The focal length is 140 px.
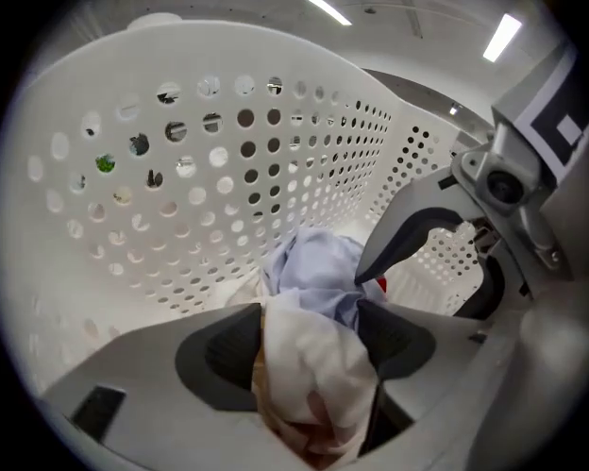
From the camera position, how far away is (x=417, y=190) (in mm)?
69

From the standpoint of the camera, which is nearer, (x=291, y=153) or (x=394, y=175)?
(x=291, y=153)

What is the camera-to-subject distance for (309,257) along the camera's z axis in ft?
0.368

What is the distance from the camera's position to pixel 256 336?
0.081 meters

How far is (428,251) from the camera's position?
0.175m

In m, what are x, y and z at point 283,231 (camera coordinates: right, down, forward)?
(-0.011, -0.004, 0.140)

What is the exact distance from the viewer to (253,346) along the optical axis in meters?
0.077

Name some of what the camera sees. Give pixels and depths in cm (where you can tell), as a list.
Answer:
- white cloth (314, 384)
- pale blue cloth (320, 265): 10.8 cm

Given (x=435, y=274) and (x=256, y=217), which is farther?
(x=435, y=274)

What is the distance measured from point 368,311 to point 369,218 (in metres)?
0.203

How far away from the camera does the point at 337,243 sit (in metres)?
0.123

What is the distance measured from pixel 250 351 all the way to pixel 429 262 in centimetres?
27.2

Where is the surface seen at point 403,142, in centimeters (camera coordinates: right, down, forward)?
(15.0, -13.1, 14.3)

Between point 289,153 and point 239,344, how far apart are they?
0.124 metres

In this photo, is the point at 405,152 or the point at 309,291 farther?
the point at 405,152

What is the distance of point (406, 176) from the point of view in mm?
166

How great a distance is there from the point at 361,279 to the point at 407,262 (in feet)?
0.541

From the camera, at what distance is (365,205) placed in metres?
0.232
